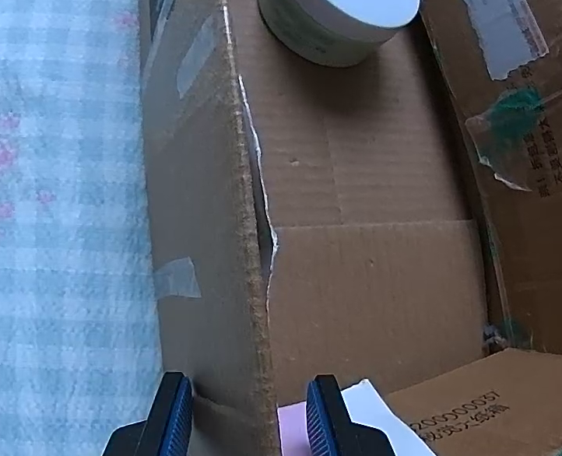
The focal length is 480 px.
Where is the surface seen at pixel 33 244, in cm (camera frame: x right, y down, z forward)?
(-8.7, 0.4, 15.3)

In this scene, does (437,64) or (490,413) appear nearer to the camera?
(490,413)

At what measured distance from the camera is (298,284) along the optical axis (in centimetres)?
17.5

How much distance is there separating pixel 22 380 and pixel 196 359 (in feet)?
0.232

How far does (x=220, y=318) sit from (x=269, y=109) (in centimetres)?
10.8

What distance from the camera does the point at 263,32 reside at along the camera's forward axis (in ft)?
0.639

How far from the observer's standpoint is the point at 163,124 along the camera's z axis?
0.140 metres

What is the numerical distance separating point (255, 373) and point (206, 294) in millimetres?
27

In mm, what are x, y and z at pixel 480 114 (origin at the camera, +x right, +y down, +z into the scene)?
(98, -58, 217)

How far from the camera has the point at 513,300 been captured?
0.671 feet

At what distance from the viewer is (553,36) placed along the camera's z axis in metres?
0.176

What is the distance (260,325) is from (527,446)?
0.102 metres

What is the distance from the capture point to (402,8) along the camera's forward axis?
184 mm

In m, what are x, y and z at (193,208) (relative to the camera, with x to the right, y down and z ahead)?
(-0.021, -0.005, 0.116)

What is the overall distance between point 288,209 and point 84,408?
0.103m

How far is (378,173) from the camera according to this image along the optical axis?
20.4cm

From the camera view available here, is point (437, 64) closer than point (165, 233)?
No

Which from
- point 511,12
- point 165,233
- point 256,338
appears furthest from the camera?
point 511,12

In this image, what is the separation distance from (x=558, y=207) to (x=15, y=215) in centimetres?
22.0

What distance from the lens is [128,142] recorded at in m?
0.174

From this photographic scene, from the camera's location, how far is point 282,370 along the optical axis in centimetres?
16.4

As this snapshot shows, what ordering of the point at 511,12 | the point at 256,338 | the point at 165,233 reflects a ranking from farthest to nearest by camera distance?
the point at 511,12 > the point at 165,233 > the point at 256,338

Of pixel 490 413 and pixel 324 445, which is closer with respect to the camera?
pixel 324 445
